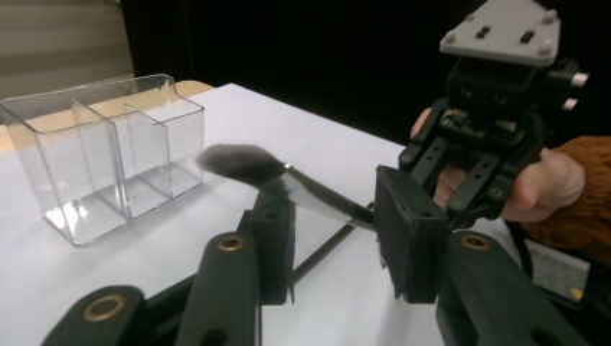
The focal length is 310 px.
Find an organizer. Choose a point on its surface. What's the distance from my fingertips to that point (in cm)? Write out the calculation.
Where the fingertips would meet: pixel (332, 194), depth ≈ 11.4 cm
Organizer: pixel (107, 137), depth ≈ 21.7 cm
Forward = object depth − fingertip depth = 21.7 − 11.4 = 10.3 cm
Right of the fingertips ≈ -14.8 cm
Down from the fingertips ≈ -3.2 cm
Total distance = √(forward² + right² + down²) = √(10.3² + (-14.8)² + (-3.2)²) = 18.3 cm
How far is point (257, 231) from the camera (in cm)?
7.4
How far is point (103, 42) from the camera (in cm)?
132.9
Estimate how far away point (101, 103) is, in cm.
26.0
